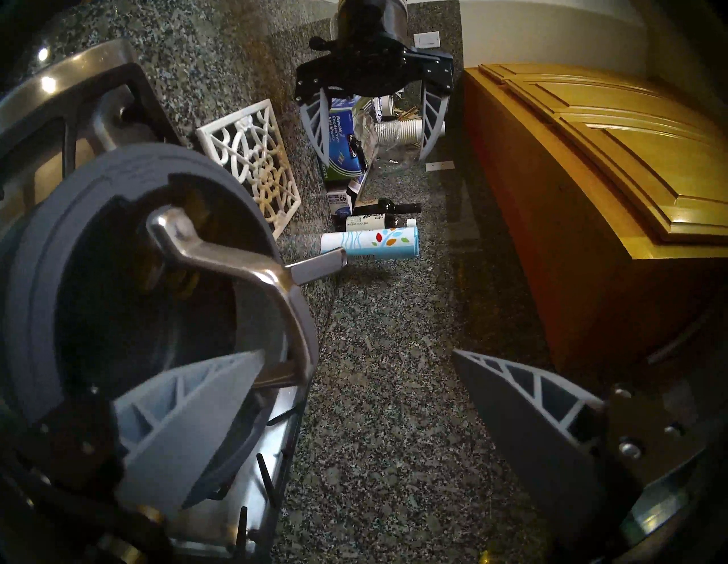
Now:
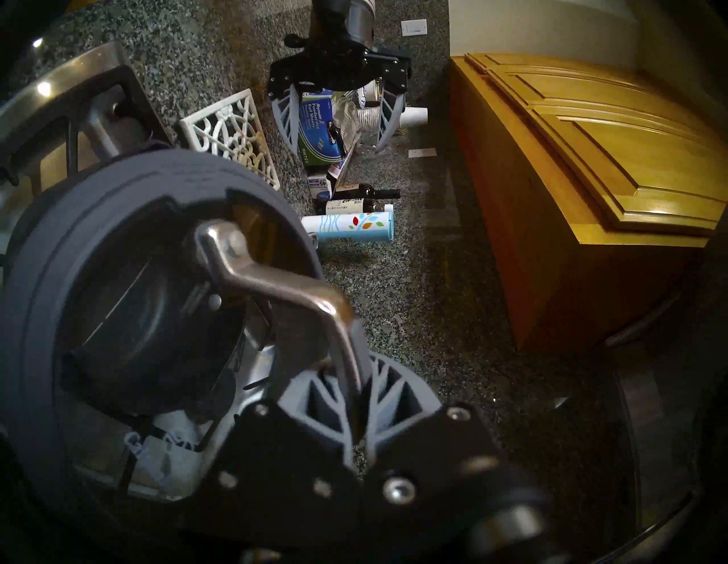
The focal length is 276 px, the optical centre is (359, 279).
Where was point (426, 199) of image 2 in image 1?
[447, 213]
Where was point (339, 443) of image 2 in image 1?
on the gripper
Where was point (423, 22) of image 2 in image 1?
[436, 34]
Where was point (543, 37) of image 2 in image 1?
[556, 45]
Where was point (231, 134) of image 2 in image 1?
[251, 147]
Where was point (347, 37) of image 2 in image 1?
[384, 34]
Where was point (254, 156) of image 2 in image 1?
[275, 170]
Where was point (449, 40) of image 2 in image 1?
[462, 51]
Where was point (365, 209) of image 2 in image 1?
[387, 225]
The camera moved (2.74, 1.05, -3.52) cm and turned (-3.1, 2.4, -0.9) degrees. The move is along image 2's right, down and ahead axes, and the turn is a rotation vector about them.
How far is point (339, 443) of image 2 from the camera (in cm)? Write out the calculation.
Same point in image 1: it moves with the camera, so can't triangulate
Estimated depth ≈ 6.5 cm
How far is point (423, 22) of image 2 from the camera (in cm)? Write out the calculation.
Same point in image 1: (436, 34)
Lens distortion: too large to triangulate
Estimated depth ≈ 103.0 cm
